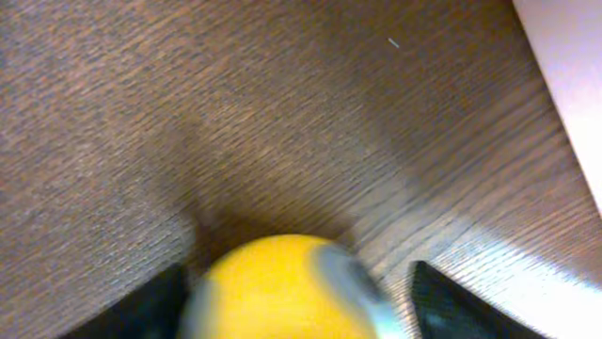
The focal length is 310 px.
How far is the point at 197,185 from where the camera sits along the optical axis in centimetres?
10.7

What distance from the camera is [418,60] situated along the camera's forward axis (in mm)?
105

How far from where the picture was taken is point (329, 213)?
0.370 feet

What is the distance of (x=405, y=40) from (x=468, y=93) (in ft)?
0.098

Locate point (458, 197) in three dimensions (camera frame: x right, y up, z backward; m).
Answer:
(0.059, -0.010, -0.115)

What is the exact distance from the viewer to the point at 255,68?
101mm

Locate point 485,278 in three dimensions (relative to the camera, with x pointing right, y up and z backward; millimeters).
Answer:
(74, -44, -123)

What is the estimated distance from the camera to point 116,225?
108 millimetres

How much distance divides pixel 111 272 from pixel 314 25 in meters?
0.114

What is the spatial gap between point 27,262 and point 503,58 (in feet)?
0.604

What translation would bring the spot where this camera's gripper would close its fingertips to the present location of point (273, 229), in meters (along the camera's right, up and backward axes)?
(-0.010, 0.012, -0.017)

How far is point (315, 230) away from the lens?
11.4 centimetres

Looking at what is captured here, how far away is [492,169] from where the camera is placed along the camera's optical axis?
0.374 ft

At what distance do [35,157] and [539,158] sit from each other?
180 millimetres

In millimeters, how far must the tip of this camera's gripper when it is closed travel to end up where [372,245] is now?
35

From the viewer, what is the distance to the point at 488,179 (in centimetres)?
11.5

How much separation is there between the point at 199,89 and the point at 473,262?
122 mm

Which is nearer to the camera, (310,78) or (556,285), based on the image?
(310,78)

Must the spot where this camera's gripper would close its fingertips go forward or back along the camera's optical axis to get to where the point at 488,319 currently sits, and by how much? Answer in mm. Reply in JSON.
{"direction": "back", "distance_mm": 36}

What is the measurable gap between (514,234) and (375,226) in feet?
0.186

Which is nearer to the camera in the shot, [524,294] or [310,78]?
[310,78]

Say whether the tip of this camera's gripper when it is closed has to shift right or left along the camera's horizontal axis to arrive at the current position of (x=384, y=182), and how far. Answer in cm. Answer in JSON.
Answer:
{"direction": "right", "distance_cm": 3.1}

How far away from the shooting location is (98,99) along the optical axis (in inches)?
3.91

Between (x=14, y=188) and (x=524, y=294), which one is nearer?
(x=14, y=188)

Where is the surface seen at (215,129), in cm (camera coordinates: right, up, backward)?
(-3.0, 1.4, -10.4)
